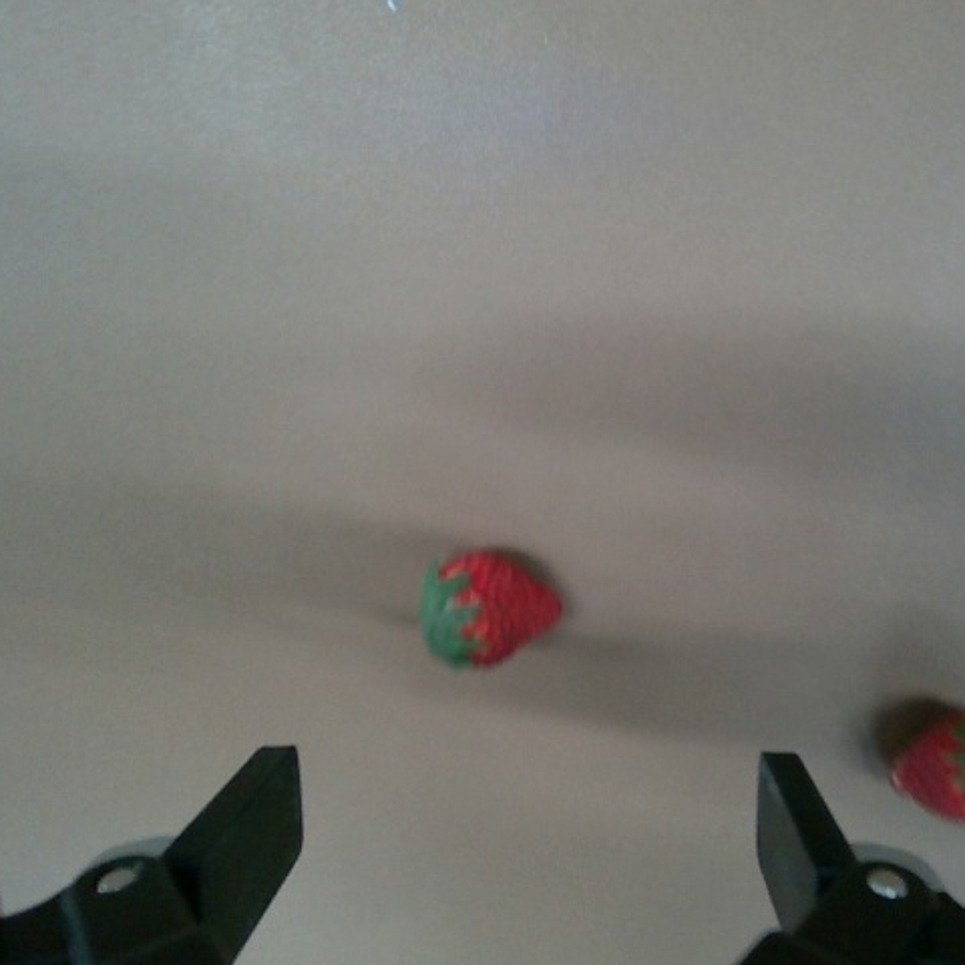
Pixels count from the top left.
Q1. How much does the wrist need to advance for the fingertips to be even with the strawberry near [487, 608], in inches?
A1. 1.7in

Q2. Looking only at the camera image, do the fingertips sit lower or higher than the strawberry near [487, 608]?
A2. lower

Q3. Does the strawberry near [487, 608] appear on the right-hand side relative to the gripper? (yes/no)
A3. no

